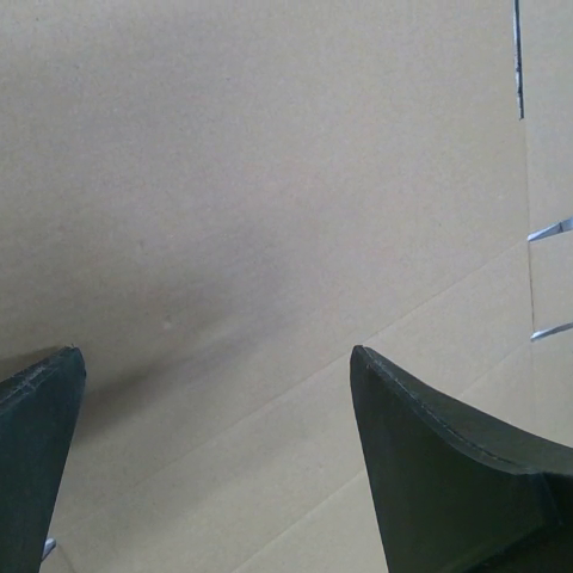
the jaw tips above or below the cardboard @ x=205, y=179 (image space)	below
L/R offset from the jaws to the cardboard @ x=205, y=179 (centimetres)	left: 0.3
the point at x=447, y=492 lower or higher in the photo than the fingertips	lower
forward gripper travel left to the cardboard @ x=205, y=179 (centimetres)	5.1
